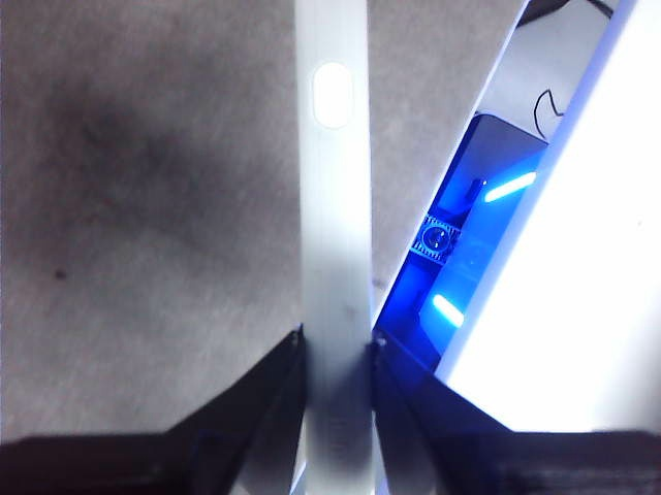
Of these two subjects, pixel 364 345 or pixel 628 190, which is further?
pixel 628 190

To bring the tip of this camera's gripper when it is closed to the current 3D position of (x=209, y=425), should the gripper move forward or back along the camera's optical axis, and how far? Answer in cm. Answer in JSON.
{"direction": "back", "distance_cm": 4.3}

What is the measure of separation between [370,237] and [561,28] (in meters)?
1.125

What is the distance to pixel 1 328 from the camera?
0.776ft

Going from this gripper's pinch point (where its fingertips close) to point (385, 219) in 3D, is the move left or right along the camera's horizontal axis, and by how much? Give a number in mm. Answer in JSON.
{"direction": "right", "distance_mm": 24}

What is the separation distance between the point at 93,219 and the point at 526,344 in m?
0.233

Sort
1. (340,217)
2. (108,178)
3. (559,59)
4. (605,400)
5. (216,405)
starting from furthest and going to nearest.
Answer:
(559,59) → (605,400) → (108,178) → (340,217) → (216,405)

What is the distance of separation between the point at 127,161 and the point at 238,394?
0.603 ft

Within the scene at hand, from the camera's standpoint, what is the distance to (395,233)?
0.248m

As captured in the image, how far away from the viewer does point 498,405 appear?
0.826 feet

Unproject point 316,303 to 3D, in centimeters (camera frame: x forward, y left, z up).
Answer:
(11.5, 0.5, -1.4)

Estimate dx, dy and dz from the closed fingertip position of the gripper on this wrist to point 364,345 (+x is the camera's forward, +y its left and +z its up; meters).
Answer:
(-0.008, -0.005, 0.006)

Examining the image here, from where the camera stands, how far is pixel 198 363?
0.243 m

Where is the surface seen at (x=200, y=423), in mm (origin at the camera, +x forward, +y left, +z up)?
(81, 24, -30)

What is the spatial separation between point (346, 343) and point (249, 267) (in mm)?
138

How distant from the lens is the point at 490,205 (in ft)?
2.687

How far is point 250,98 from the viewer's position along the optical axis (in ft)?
0.788

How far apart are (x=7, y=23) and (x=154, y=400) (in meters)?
0.204

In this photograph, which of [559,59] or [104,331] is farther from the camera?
[559,59]

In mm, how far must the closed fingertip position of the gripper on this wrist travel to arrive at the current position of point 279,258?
127

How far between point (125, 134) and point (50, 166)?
0.040 meters

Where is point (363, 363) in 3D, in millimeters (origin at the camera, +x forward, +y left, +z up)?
(115, -6, -28)

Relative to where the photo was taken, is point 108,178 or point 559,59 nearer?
point 108,178

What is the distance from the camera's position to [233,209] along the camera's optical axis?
24.2 cm

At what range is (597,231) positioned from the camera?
0.250 meters

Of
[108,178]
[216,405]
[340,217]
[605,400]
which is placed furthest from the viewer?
[605,400]

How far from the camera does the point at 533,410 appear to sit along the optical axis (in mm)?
254
